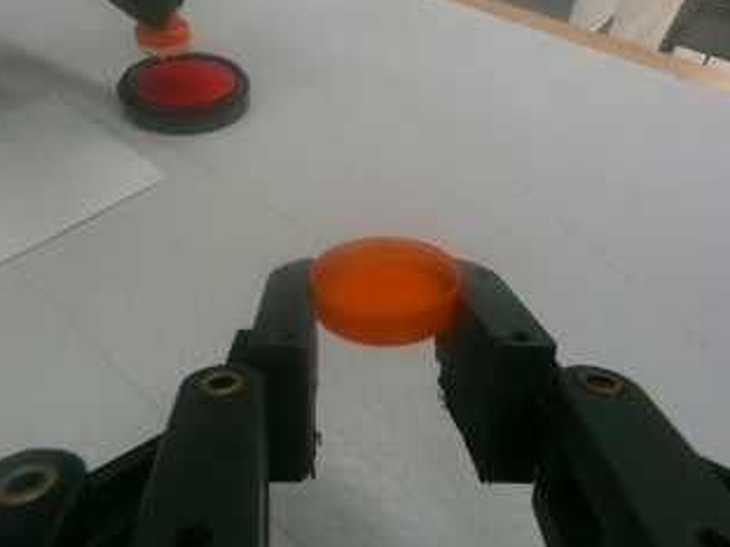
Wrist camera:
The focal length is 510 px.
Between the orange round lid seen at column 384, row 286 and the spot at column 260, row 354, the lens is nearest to the spot at column 260, row 354.
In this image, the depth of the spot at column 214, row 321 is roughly 17.5 cm.
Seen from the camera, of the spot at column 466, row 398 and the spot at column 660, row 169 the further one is the spot at column 660, row 169.
